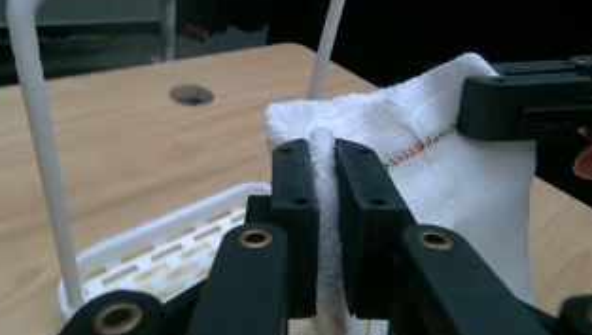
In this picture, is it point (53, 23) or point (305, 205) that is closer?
point (305, 205)

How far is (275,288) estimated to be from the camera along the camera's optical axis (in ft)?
0.191

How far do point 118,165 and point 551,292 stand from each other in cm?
36.3

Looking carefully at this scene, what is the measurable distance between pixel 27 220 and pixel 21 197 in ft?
0.080

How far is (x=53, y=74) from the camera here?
1.625m

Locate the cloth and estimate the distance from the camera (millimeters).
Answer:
[447,159], 154 millimeters

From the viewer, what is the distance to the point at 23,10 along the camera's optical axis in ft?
0.397

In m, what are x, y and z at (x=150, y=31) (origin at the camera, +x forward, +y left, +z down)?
(2.132, 0.778, -0.727)

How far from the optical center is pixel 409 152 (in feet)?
0.486

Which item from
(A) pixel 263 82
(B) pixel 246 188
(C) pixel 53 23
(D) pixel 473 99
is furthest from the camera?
(C) pixel 53 23

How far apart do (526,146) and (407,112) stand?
0.183 ft

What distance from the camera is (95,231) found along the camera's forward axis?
0.282 meters

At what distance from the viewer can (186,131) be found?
0.400 metres

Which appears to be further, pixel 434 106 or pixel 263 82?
pixel 263 82

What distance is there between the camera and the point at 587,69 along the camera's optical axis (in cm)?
15.4

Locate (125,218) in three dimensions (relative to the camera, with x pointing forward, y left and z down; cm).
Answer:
(29.7, 12.5, 3.7)

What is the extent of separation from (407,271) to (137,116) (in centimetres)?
38.7

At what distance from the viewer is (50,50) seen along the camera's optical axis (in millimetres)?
1794
